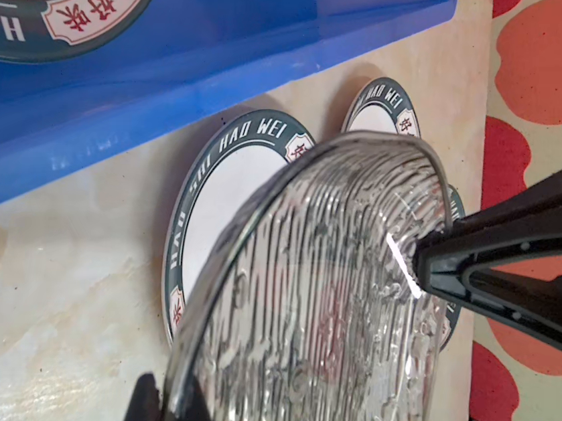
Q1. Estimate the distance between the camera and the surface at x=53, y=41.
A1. 162 mm

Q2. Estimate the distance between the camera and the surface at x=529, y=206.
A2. 187 mm

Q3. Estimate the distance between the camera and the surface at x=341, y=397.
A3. 170 mm

